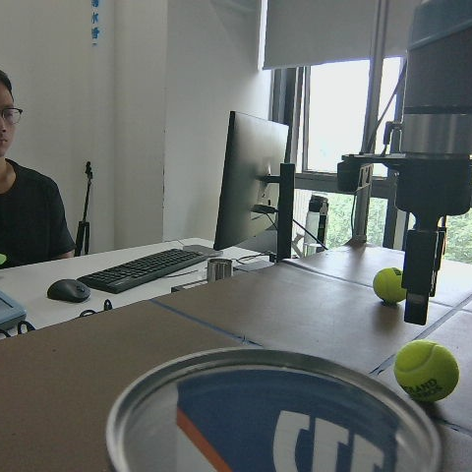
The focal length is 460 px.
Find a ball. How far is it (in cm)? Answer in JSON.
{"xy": [426, 368], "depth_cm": 49.3}
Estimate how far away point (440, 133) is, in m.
0.43
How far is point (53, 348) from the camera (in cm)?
60.3
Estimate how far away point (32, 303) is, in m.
1.05
